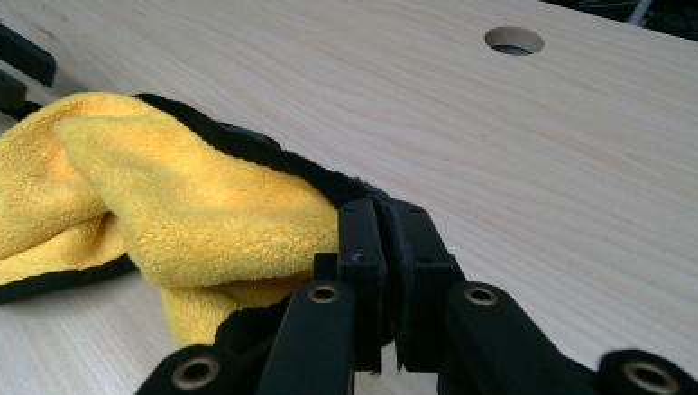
Is it more than 20 inches from the camera to the point at (592, 204)?
nope
Is it more than 3 inches from the camera to the point at (17, 294)?
yep
Is it more than 4 inches from the camera to the point at (424, 312)?
nope
Is it more than 3.4 inches from the camera to the point at (229, 190)?
yep
Is it more than 4.3 inches from the camera to the point at (358, 145)?
yep
